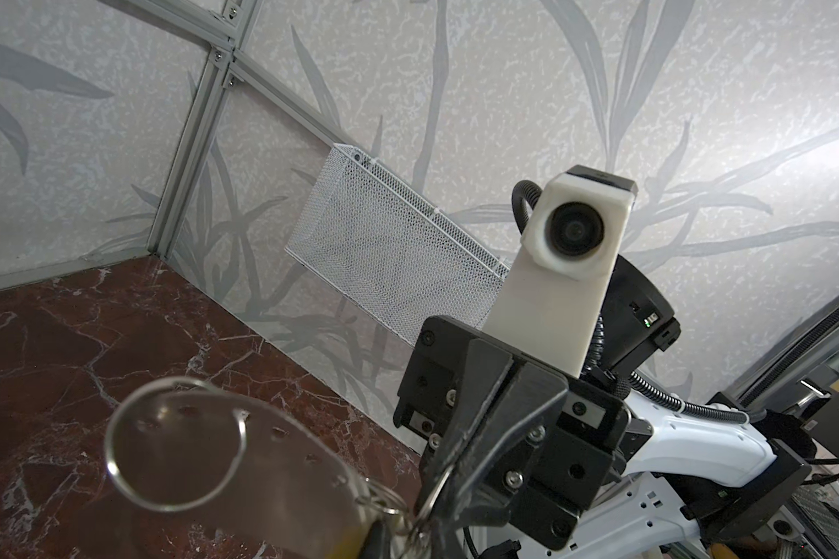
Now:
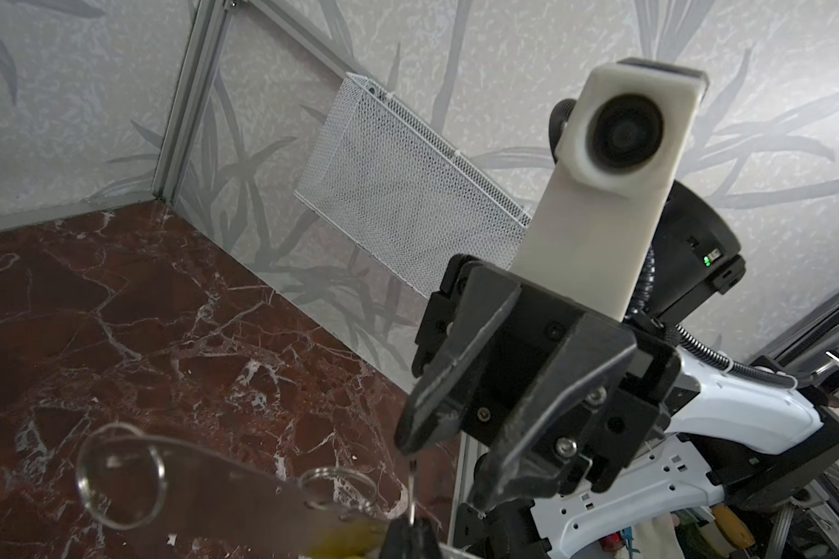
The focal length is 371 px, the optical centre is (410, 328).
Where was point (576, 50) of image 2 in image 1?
[538, 122]
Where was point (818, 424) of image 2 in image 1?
[771, 457]
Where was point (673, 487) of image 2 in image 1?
[650, 523]
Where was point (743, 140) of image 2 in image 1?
[691, 197]
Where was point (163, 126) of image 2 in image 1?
[161, 188]
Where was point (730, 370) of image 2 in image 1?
[683, 410]
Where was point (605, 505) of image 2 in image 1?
[588, 545]
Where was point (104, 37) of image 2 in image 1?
[111, 114]
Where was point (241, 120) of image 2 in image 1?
[235, 182]
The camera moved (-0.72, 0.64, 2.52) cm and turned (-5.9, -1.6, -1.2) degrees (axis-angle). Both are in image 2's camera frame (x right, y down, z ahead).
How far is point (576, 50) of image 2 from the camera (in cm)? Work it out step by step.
Match in image 1: (538, 122)
Lens distortion: small, but non-square pixels can throw off triangulation
Estimated depth: about 51.5 cm
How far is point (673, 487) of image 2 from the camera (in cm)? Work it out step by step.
Match in image 1: (650, 523)
Lens distortion: small, but non-square pixels can throw off triangulation
Estimated depth: about 39.3 cm
